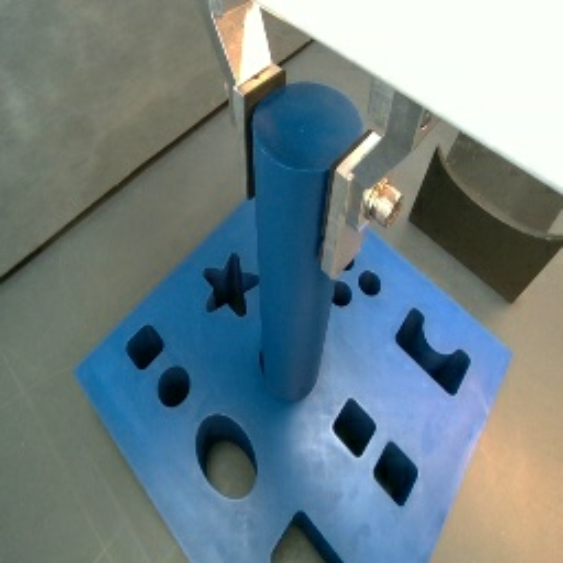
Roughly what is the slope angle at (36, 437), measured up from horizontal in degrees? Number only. 0
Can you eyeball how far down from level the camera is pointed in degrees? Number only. 55
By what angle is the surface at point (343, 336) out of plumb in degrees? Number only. 89
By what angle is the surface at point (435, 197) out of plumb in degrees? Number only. 0
